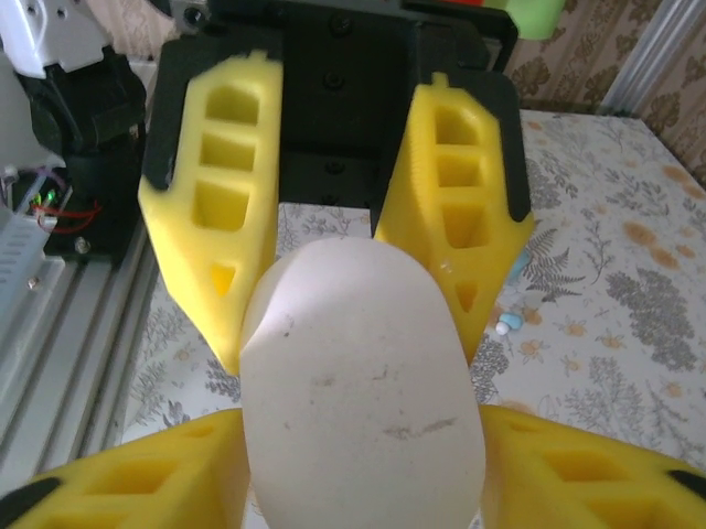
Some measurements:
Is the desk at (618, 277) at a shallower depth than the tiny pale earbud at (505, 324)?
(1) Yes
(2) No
(2) No
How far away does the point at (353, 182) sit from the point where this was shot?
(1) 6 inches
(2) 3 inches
(1) 6 inches
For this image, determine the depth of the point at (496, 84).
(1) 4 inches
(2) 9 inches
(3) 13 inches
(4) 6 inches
(1) 4 inches
